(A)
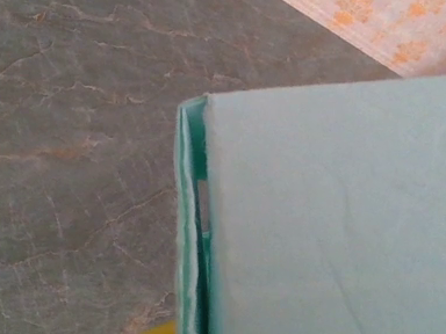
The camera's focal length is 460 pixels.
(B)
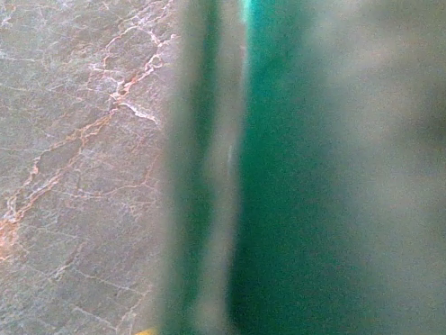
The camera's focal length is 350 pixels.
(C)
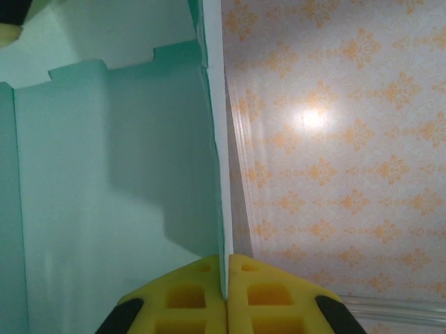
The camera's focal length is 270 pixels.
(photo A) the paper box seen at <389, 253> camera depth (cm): 4.9
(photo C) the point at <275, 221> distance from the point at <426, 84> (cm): 37.2
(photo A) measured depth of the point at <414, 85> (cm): 5.9
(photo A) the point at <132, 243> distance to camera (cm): 25.2
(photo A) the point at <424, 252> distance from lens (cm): 4.8
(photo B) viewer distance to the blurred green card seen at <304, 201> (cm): 12.2
